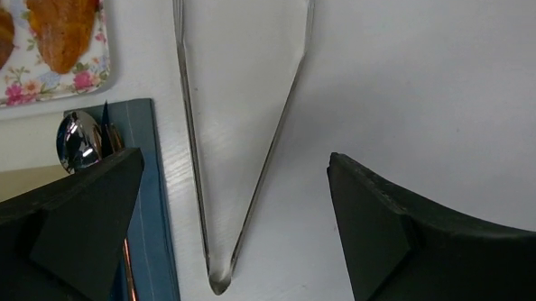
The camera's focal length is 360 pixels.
(1) Splitting the image down the middle, would the right piece hold more or less of the floral tray located at (25,80) than the left piece?
A. less
B. more
Solution: A
(2) Suppose the image is mirrored across its vertical midline. Is the floral tray located at (25,80) then left or right of centre?
A. right
B. left
Solution: A
